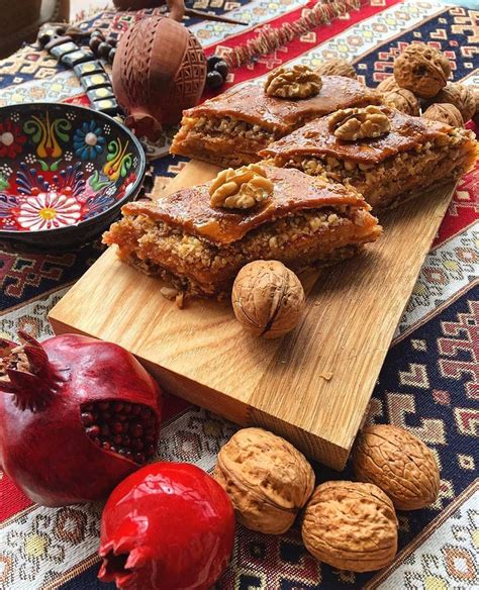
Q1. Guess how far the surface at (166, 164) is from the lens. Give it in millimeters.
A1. Roughly 589 mm.

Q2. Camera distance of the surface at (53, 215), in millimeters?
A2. Roughly 529 mm.

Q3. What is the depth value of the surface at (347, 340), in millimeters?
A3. Roughly 452 mm.

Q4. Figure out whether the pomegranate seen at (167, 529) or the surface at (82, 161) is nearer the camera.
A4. The pomegranate seen at (167, 529).

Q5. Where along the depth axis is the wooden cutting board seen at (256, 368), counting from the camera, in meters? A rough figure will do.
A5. Roughly 0.44 m.

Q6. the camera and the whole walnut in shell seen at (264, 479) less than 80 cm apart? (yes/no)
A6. Yes.

